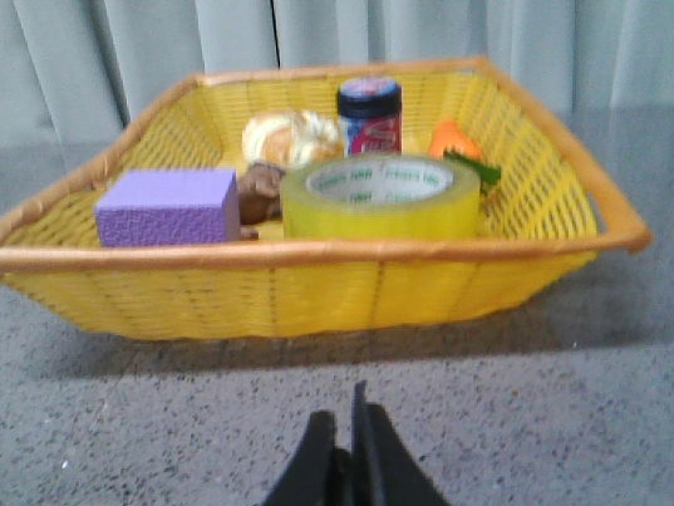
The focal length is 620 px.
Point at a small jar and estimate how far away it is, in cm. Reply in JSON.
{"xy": [370, 101], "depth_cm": 43.2}
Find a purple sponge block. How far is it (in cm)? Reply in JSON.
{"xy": [153, 206], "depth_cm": 29.4}
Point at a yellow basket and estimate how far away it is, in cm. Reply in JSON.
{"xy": [254, 288], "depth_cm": 26.7}
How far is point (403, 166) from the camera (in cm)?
37.4
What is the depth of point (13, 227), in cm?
29.8
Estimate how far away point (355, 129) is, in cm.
44.3
